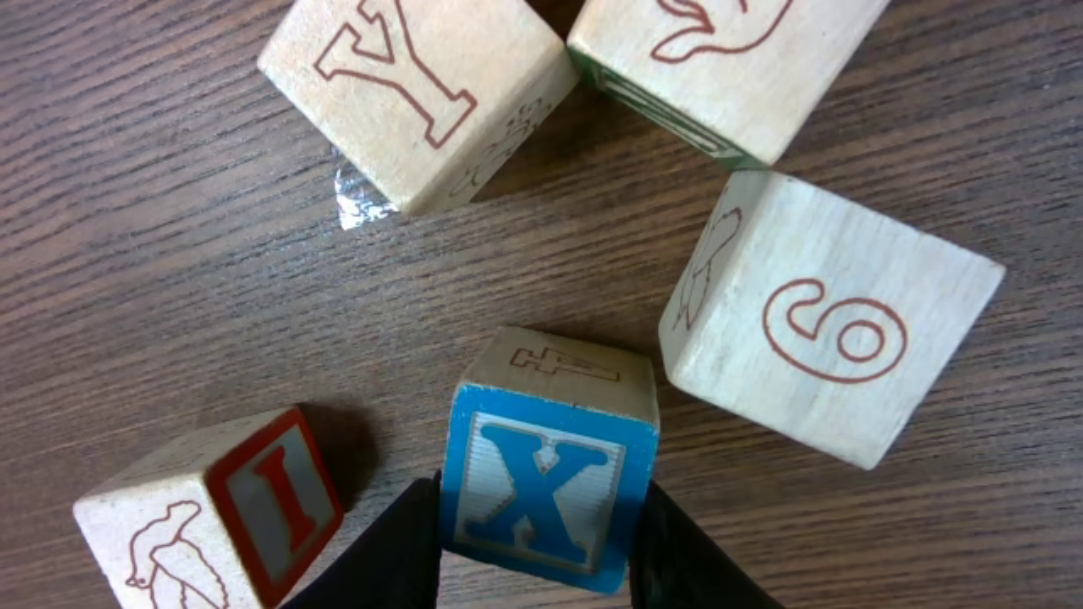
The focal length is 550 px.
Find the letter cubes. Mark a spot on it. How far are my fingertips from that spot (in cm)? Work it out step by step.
Where the fingertips would meet: at (535, 504), depth ≈ 9.5 cm
Letter cubes: at (831, 322), depth ≈ 6.8 cm
Forward = object depth - fingertip depth = 6.8 - 9.5 = -2.7 cm
Right of the fingertips ≈ 3.7 cm
Down from the fingertips ≈ -3.2 cm
Distance = √(forward² + right² + down²) = √((-2.7)² + 3.7² + (-3.2)²) = 5.6 cm
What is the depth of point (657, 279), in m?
0.101
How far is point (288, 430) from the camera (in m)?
0.112
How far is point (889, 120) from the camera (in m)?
0.089
